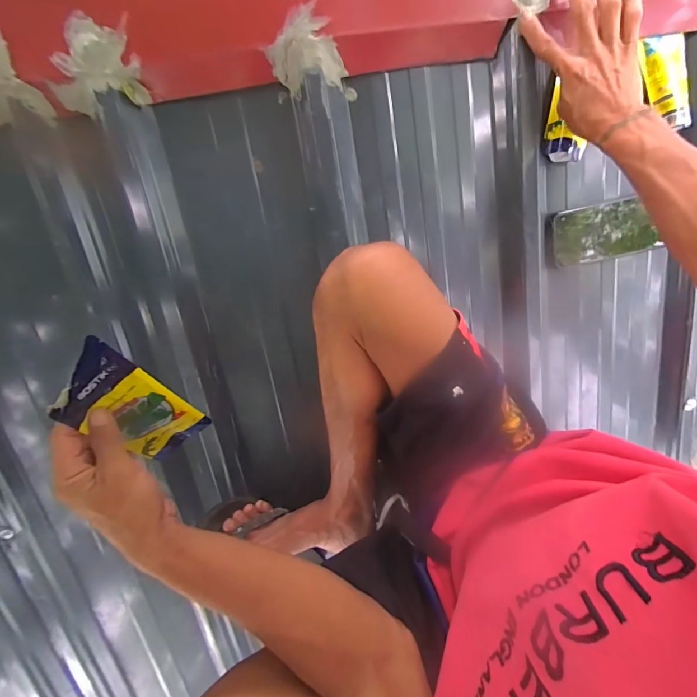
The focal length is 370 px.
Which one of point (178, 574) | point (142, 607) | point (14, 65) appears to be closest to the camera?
point (178, 574)

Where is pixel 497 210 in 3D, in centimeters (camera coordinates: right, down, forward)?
(20.4, -18.8, 48.9)

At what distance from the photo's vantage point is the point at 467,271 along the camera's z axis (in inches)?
20.30

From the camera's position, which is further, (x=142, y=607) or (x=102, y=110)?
(x=142, y=607)

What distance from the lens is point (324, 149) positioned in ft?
1.432

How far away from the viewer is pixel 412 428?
0.467 metres

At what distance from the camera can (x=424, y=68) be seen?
1.428ft

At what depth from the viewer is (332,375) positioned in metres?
0.439

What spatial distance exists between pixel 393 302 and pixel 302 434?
0.997 feet

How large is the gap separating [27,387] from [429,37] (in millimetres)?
714

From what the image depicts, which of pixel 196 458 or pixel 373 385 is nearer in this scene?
pixel 373 385

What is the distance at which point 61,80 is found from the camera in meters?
0.417

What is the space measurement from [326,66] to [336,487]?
531 mm

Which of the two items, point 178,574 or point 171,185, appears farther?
point 171,185

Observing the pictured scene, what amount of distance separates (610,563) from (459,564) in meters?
0.191

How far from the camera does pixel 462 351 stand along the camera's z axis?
41.5cm

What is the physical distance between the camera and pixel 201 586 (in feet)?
1.075

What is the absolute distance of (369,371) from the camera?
1.402ft

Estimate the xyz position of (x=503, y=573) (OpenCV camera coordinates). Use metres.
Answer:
(0.131, 0.188, 0.312)

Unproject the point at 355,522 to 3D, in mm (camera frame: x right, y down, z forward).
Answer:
(13, 259, 568)

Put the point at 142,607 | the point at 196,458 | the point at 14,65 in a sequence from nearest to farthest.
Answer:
the point at 14,65
the point at 196,458
the point at 142,607

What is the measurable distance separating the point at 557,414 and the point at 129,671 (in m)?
0.865

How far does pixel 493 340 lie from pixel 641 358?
0.255 meters
